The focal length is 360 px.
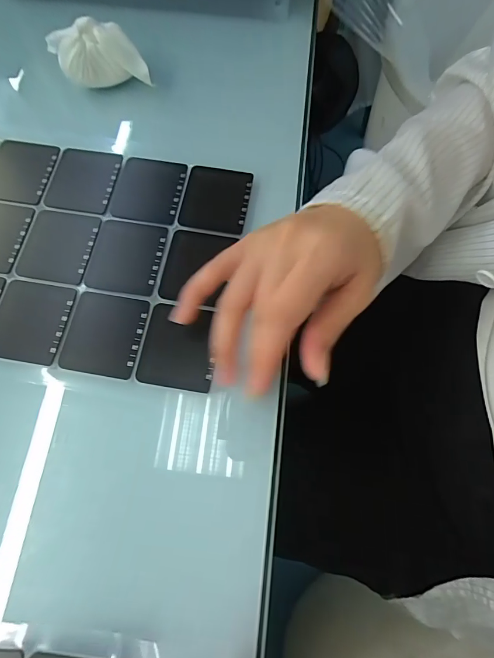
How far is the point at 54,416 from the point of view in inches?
8.96

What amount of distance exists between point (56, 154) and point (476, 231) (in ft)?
1.15

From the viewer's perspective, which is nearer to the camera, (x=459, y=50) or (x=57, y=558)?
(x=57, y=558)

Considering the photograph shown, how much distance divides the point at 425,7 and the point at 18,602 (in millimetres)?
1040

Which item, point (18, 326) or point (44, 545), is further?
point (18, 326)

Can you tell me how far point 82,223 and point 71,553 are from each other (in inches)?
8.59

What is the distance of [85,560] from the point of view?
197mm

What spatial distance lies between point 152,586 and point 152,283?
0.18 meters

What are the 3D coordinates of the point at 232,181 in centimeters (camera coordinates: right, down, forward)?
(-1.2, -11.5, 27.9)

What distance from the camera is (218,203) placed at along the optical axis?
27.2 cm

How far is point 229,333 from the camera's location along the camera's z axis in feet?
0.68

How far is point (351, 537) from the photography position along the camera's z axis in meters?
0.34

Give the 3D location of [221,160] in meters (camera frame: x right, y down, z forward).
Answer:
(-0.038, -0.254, 0.538)

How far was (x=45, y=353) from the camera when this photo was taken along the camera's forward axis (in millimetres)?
236

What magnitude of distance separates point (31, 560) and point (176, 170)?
27.6 cm

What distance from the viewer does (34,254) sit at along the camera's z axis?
0.26 m

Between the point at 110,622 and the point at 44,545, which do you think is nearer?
the point at 110,622

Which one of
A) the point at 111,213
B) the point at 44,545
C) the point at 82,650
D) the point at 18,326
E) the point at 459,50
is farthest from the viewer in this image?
the point at 459,50

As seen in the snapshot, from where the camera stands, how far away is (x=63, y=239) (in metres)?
0.26

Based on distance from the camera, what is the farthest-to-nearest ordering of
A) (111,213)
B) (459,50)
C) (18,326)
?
(459,50) > (111,213) > (18,326)

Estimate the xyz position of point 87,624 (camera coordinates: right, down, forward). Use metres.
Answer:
(-0.082, 0.153, 0.184)

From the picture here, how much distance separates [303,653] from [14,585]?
2.074ft

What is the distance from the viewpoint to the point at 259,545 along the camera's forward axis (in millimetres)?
190
